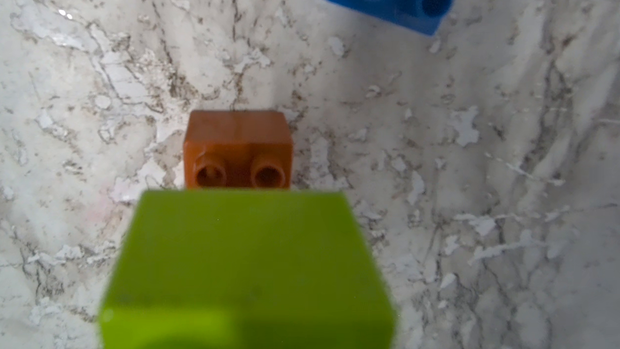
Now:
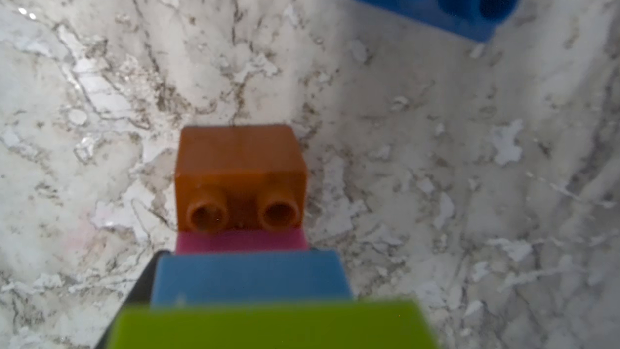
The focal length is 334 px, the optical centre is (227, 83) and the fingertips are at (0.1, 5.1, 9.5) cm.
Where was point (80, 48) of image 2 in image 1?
[107, 43]
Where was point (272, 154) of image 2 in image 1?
[264, 130]
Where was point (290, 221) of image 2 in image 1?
[278, 184]
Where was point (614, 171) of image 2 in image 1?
[560, 152]
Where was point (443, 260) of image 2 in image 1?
[418, 234]
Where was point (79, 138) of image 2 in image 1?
[103, 120]
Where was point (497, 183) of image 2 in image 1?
[460, 162]
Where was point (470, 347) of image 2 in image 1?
[447, 319]
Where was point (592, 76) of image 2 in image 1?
[532, 68]
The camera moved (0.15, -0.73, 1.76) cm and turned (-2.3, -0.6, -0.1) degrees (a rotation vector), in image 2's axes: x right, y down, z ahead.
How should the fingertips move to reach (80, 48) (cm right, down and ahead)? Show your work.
Match in image 1: (107, 43)
Lens distortion: small
Corrected for the turn = (107, 43) rotated by (2.3, 0.6, 0.1) degrees = (110, 29)
Disparity in x = 110 - 80 = 30 px
Pixels from centre = 110 - 227 = -117 px
Depth = (focal length · move right - pixels from centre · move ahead) / disparity = (334 · 0.15 - (-117) · 1.76) / 30 = (50.1 - (-205.92)) / 30 = 256.02 / 30 = 8.5 cm
Right of the camera = (x - centre x) · depth / focal length = (80 - 227) · 8.5 / 334 = -3.7 cm
Down from the camera = (y - centre y) · depth / focal length = (48 - 83) · 8.5 / 334 = -0.9 cm
Offset = (right, down, depth) - fingertips = (-3.7, -0.9, 8.5) - (0.1, 5.1, 9.5) = (-3.8, -6.0, -1.0) cm
Would the fingertips close on that exact spot? no
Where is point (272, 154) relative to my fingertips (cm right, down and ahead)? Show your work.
Match in image 1: (264, 130)
Lens distortion: small
Corrected for the turn = (264, 130) rotated by (2.3, 0.6, 0.1) degrees = (267, 117)
Disparity in y = 117 - 154 = -37 px
Pixels from centre = 117 - 83 = 34 px
Depth = (focal length · move down - pixels from centre · move ahead) / disparity = (334 · (-0.73) - 34 · 1.76) / (-37) = (-243.82 - 59.84) / (-37) = -303.66 / (-37) = 8.2 cm
Right of the camera = (x - centre x) · depth / focal length = (272 - 227) · 8.2 / 334 = 1.1 cm
Down from the camera = (y - centre y) · depth / focal length = (154 - 83) · 8.2 / 334 = 1.7 cm
Offset = (right, down, depth) - fingertips = (1.1, 1.7, 8.2) - (0.1, 5.1, 9.5) = (1.0, -3.4, -1.3) cm
Would the fingertips close on that exact spot? no
